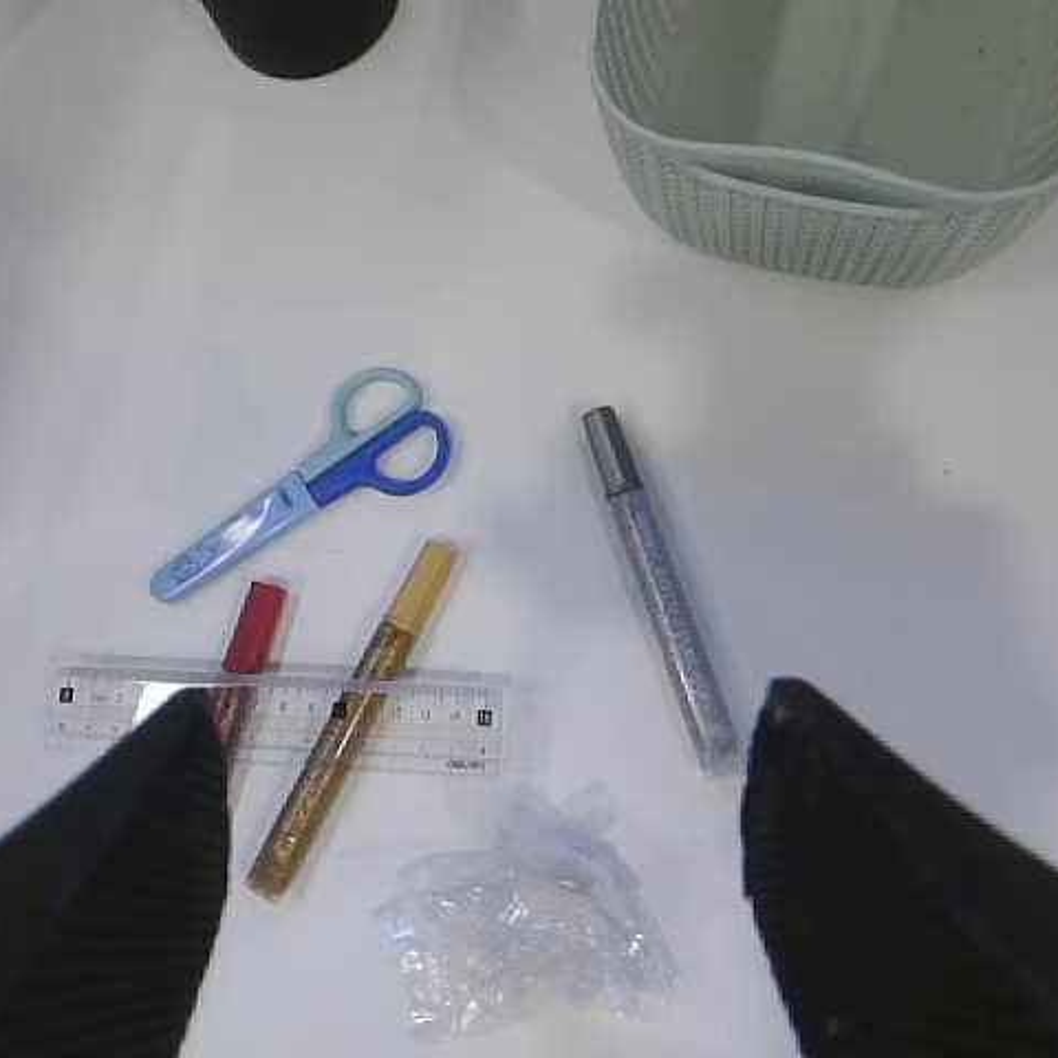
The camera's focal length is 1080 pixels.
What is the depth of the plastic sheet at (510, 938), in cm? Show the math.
Real size ≈ 8.2 cm
Edge pixels: (407, 989), (635, 878)
Size in pixels = sqrt((635 - 407)^2 + (989 - 878)^2) = 254 px
Depth = focal length * real size / size in pixels = 1080 * 8.2 / 254 = 34.9 cm
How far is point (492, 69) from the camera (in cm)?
43.9
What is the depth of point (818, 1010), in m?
0.10
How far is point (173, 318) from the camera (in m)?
0.43
